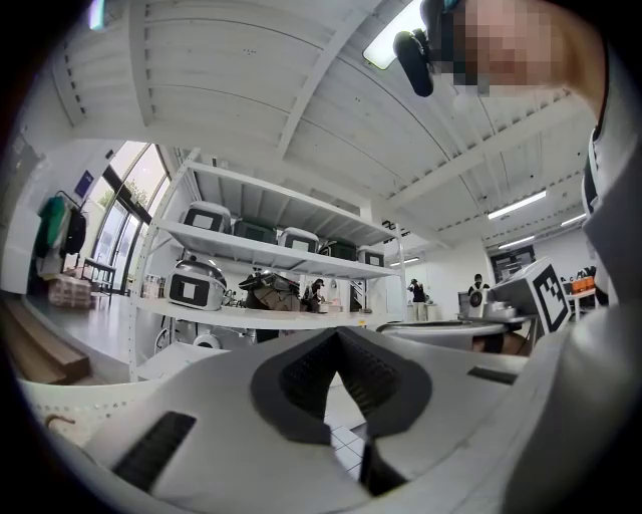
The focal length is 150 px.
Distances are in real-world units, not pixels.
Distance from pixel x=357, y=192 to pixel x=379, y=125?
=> Pixel x=379, y=125 and pixel x=357, y=192 are 3.2 feet apart.
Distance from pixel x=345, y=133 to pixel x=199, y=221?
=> Pixel x=199, y=221 and pixel x=345, y=133 are 5.4 feet apart.
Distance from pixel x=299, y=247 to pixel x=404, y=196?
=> Pixel x=404, y=196 and pixel x=299, y=247 are 6.7 feet apart.
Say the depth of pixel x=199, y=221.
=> Pixel x=199, y=221 is at a depth of 2.4 feet.
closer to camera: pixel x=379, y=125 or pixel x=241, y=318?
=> Looking at pixel x=379, y=125 and pixel x=241, y=318, the camera sits closer to pixel x=241, y=318.
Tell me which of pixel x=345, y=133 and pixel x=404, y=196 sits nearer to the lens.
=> Of the two, pixel x=345, y=133 and pixel x=404, y=196, the one nearest the camera is pixel x=345, y=133.
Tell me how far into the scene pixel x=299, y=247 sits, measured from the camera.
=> The estimated depth of pixel x=299, y=247 from the camera is 3.6 feet.
